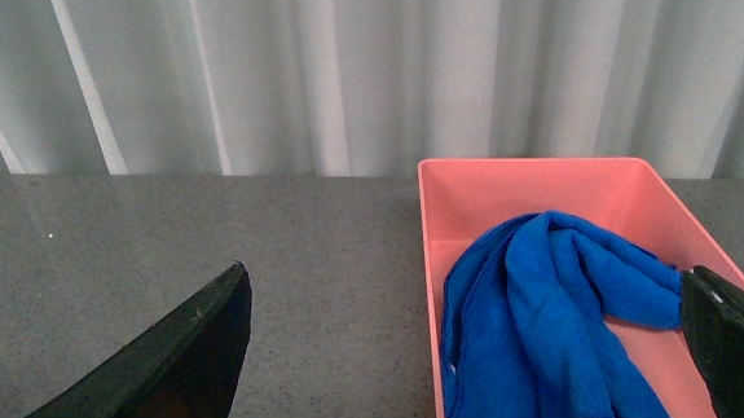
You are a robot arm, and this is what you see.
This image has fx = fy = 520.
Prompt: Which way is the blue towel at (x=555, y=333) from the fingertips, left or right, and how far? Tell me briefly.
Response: Looks like 9.9 cm to the right.

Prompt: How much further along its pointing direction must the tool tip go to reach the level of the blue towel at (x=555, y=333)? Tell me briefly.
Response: Approx. 19.7 cm.

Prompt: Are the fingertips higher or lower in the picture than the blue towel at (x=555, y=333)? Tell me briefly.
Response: The fingertips are higher in the picture.

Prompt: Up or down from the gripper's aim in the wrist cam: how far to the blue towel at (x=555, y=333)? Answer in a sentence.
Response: Shift 23.6 cm down to line up.

